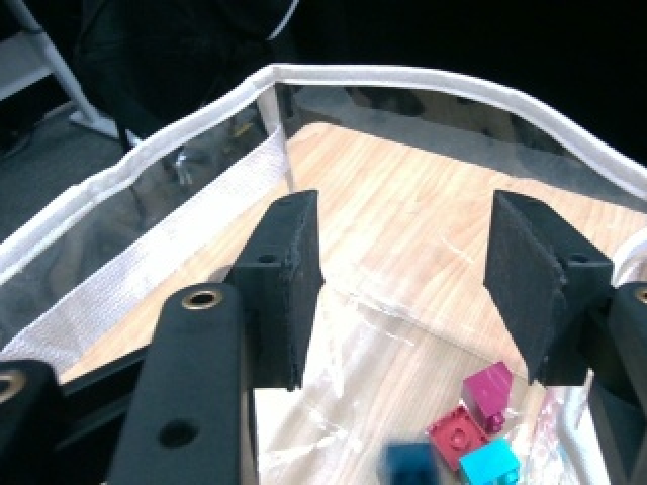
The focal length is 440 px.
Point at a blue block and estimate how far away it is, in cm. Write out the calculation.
Position in the image: (488, 463)
Endpoints: (459, 461), (518, 461)
Size in pixels = 518 - 459 = 59 px
Physical size ≈ 3.4 cm
Distance = focal length * physical size / size in pixels = 440 * 3.4 / 59 = 25.4 cm
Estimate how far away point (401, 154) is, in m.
0.51
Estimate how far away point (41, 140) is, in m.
1.80
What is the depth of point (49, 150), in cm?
174.9
